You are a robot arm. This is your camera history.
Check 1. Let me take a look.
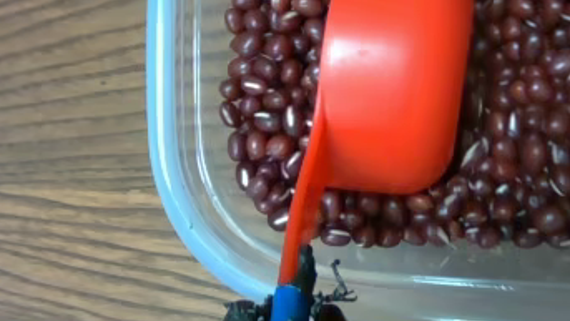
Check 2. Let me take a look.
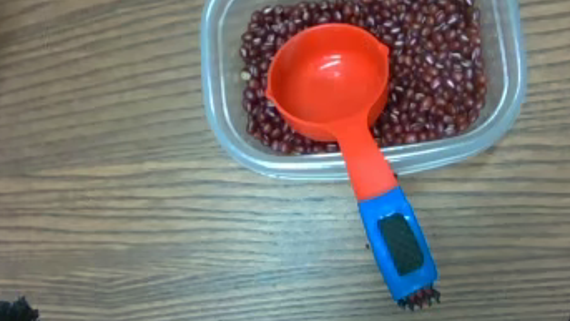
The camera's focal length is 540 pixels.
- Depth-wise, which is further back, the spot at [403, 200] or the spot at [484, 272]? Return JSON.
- {"answer": "spot at [484, 272]"}
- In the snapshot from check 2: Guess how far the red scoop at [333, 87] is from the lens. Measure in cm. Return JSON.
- {"answer_cm": 30.0}
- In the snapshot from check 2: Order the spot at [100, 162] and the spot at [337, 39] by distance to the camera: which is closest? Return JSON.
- {"answer": "spot at [337, 39]"}
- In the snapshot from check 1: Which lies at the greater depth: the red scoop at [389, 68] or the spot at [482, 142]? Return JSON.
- {"answer": "spot at [482, 142]"}
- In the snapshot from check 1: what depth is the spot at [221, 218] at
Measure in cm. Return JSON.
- {"answer_cm": 12.7}
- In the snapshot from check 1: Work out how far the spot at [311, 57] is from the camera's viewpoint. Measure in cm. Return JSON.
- {"answer_cm": 13.9}
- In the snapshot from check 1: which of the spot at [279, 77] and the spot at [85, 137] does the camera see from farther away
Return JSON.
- {"answer": "spot at [85, 137]"}
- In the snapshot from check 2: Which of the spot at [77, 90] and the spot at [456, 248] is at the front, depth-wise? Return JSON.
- {"answer": "spot at [456, 248]"}
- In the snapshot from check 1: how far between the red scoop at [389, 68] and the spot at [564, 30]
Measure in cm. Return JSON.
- {"answer_cm": 5.2}
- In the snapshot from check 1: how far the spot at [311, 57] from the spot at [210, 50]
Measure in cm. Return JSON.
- {"answer_cm": 2.6}
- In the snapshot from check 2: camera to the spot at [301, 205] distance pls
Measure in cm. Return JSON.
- {"answer_cm": 33.6}
